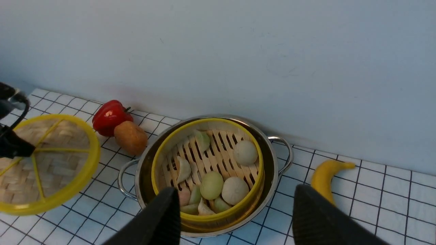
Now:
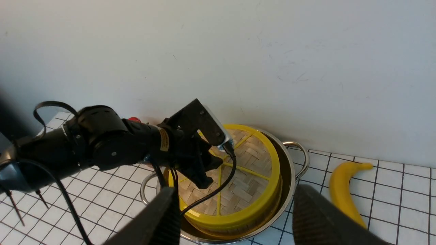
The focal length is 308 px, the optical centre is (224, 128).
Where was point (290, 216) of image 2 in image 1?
[270, 211]
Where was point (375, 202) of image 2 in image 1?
[355, 202]
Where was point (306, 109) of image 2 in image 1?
[294, 104]
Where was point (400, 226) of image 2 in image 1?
[378, 226]
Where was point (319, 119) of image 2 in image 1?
[306, 116]
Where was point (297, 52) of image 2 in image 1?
[289, 46]
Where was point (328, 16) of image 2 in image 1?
[323, 10]
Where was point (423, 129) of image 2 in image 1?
[408, 132]
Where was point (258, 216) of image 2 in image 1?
[238, 210]
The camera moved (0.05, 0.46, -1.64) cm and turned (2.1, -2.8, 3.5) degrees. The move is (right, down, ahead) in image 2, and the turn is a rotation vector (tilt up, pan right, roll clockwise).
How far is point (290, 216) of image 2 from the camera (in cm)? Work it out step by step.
In image 1: (270, 211)
Lens distortion: small
Without the rotation = (270, 211) rotated by (-2.1, 2.8, -3.5) degrees = (292, 221)
Disparity in y = 221 − 216 = 5 px, too small to triangulate
Depth ≈ 61.0 cm
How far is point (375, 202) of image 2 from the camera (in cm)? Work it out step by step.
In image 1: (355, 202)
Lens distortion: small
Without the rotation = (355, 202) rotated by (-2.1, 2.8, -3.5) degrees = (379, 207)
Disparity in y = 207 − 202 = 5 px, too small to triangulate
Depth ≈ 59.7 cm
